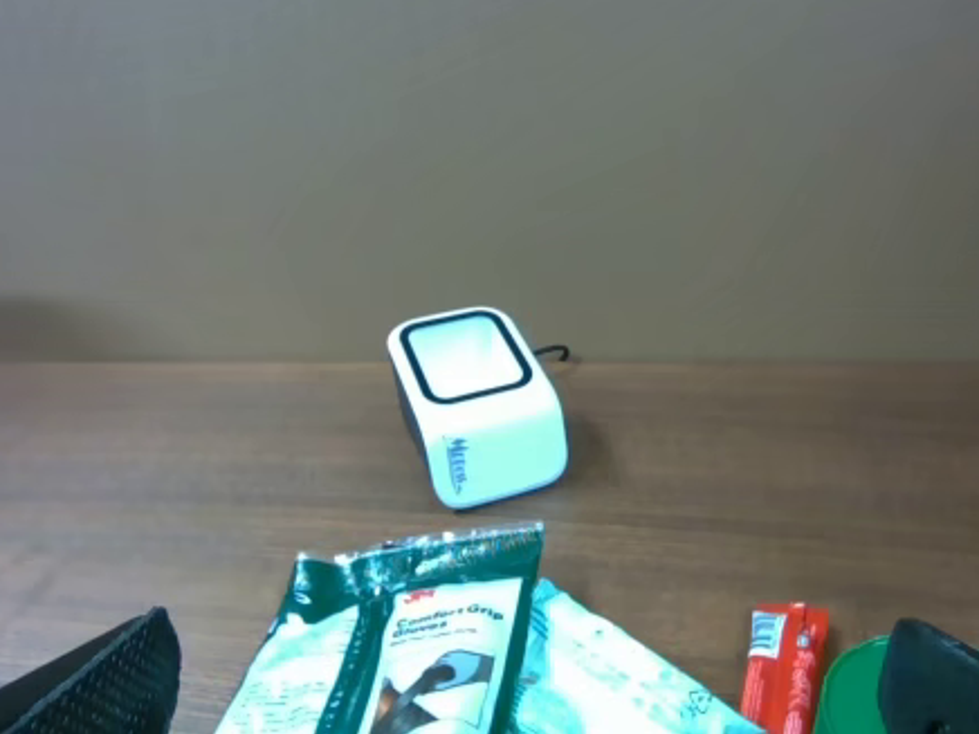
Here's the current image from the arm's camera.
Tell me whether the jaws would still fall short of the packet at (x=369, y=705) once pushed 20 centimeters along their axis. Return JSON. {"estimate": false}
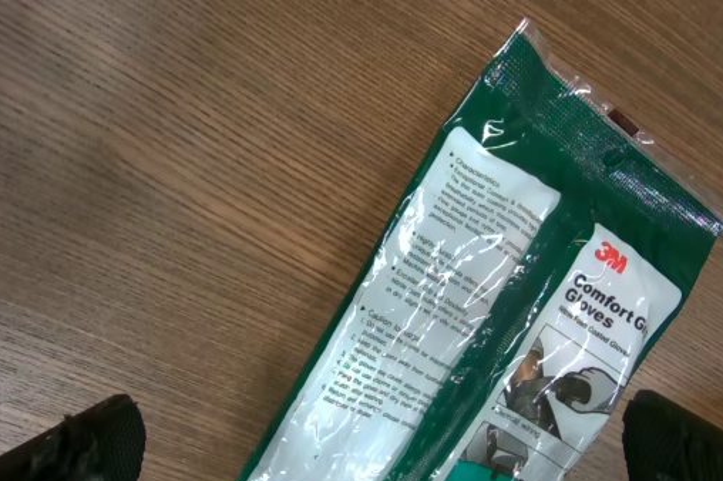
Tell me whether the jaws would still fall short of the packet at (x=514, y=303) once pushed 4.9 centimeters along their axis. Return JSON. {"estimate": true}
